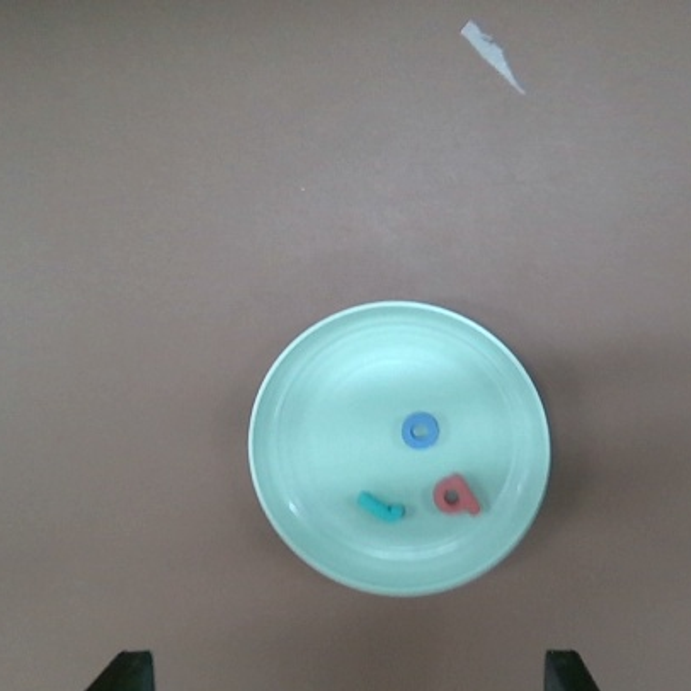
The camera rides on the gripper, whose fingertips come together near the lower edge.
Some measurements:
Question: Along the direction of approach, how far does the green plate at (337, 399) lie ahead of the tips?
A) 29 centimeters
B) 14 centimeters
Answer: A

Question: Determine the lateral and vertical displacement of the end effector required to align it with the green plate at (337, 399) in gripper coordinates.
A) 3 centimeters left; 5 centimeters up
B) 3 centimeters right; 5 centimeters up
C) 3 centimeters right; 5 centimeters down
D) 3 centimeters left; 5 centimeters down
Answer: A

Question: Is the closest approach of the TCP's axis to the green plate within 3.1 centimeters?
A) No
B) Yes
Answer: A

